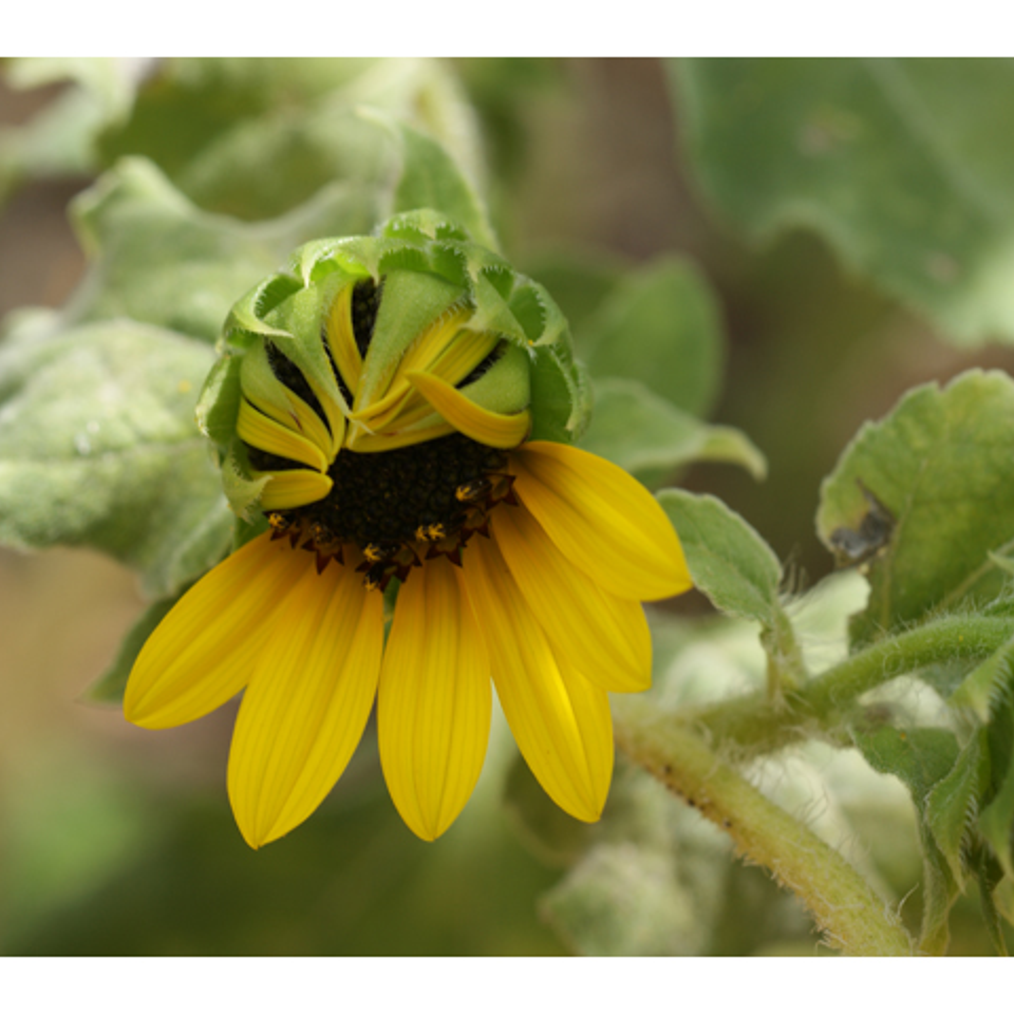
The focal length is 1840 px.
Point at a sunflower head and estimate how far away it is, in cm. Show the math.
Location: (402, 503)
Edges: (415, 212), (415, 833)
Size in the image = 833 − 212 = 621 px
Real size ≈ 6.5 cm
Distance = focal length × real size / size in the image = 1840 × 6.5 / 621 = 19.3 cm
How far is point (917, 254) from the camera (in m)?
0.306
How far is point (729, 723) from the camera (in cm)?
21.7
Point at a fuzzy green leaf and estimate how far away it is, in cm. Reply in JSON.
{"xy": [66, 442], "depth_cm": 22.5}
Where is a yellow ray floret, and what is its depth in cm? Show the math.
Location: (434, 702)
Edges: (429, 839), (436, 558)
Size in the image = √((436 − 429)² + (839 − 558)²) = 281 px
Real size ≈ 3.0 cm
Distance = focal length × real size / size in the image = 1840 × 3.0 / 281 = 19.6 cm
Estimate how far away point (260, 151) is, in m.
0.308
